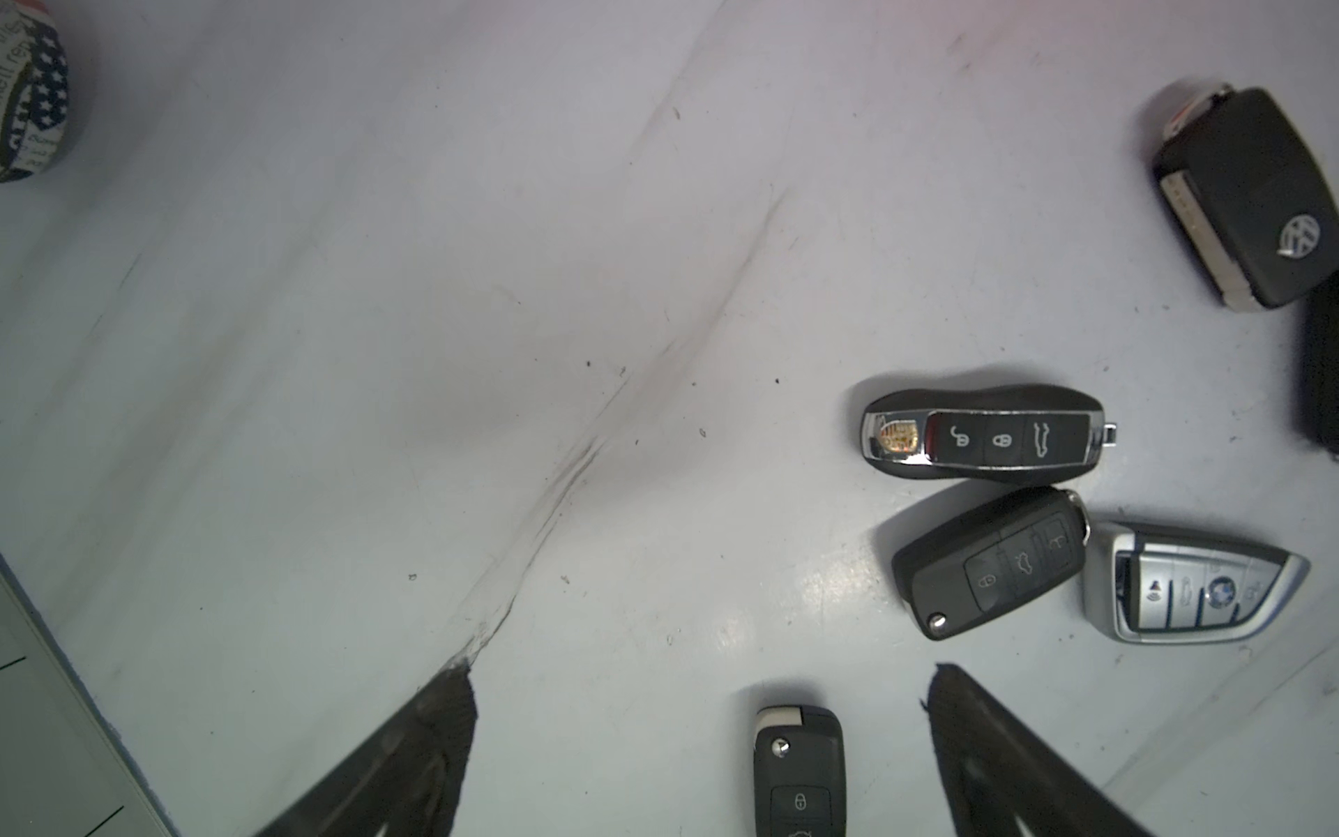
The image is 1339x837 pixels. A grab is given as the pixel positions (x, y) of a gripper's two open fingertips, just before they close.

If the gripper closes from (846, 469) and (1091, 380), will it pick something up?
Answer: Yes

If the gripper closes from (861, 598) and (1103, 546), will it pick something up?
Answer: No

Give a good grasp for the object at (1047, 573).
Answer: [[865, 580], [1094, 500]]

